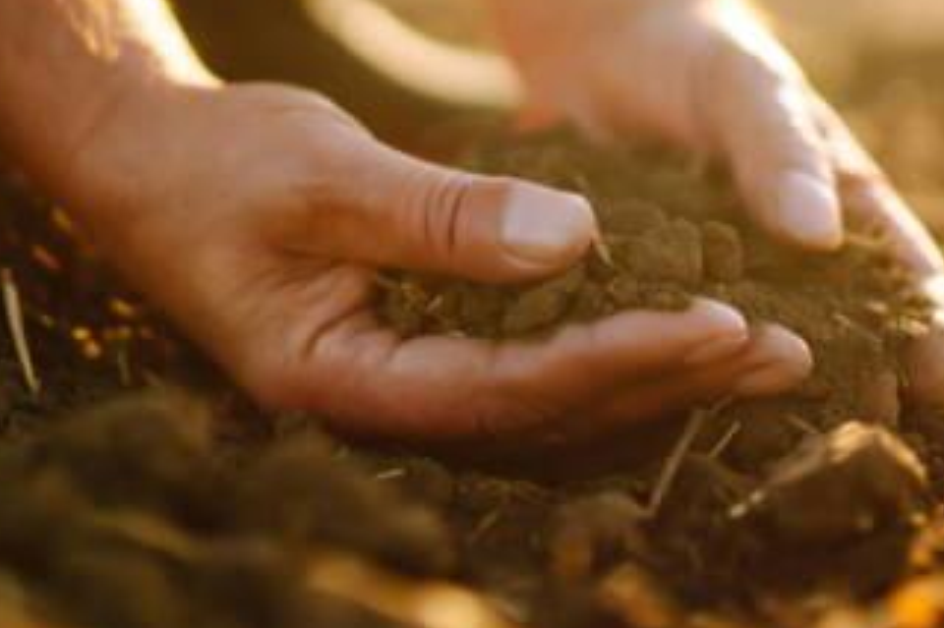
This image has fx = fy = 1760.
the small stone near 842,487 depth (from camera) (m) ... 0.412
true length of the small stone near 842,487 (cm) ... 4.1
